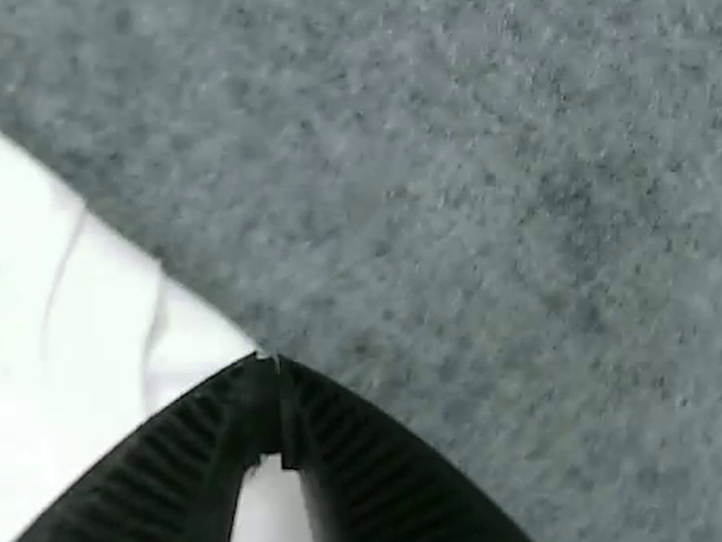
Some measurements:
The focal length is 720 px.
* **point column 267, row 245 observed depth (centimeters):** 15.6
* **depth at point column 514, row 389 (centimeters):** 18.2
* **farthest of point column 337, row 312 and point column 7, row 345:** point column 337, row 312
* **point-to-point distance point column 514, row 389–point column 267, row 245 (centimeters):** 7.3
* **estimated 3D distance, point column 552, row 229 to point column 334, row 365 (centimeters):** 6.3
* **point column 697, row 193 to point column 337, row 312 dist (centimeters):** 9.9
